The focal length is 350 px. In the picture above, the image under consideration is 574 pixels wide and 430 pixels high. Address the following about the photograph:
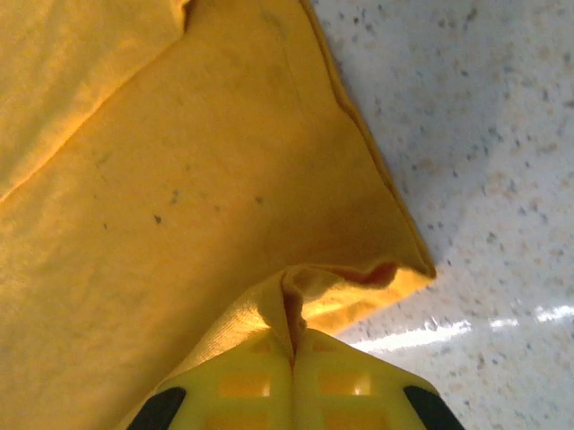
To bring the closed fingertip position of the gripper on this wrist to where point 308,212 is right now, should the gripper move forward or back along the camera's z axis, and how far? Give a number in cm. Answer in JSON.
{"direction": "forward", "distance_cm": 4.6}

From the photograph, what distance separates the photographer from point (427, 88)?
0.11 metres

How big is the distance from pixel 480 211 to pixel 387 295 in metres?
0.04

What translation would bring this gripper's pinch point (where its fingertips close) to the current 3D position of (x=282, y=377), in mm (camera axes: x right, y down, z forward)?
(-3, -4, -26)

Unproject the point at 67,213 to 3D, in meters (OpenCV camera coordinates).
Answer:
(-0.123, -0.003, 0.194)

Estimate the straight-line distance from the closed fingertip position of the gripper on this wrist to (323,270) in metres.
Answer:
0.03

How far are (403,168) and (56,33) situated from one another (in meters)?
0.17

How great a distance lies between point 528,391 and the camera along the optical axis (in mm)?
126

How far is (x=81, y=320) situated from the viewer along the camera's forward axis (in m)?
0.21

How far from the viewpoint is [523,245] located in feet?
0.37

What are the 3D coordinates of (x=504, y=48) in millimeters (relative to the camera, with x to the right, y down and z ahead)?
(63, -49, 101)

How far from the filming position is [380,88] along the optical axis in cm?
11.7

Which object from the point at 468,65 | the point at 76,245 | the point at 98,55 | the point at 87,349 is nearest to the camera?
the point at 468,65

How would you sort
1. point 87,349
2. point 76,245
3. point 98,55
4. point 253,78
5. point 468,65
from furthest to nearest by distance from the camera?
1. point 87,349
2. point 76,245
3. point 98,55
4. point 253,78
5. point 468,65

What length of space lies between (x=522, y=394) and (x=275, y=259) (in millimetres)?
105

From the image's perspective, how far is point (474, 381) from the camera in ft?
0.44

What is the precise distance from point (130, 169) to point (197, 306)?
0.07 m

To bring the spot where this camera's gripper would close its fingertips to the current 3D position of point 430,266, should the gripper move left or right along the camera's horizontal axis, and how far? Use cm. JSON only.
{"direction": "right", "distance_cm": 5.0}

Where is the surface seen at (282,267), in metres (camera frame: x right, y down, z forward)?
(-0.003, 0.021, 0.150)

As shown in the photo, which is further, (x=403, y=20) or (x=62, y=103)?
(x=62, y=103)

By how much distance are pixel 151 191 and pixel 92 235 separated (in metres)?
0.05

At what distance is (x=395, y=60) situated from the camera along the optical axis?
0.11 m

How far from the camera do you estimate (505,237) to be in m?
0.12

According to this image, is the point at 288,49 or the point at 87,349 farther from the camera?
the point at 87,349

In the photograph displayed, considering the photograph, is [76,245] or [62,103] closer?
[62,103]

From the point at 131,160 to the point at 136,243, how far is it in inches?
1.67

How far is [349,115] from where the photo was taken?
0.12 metres
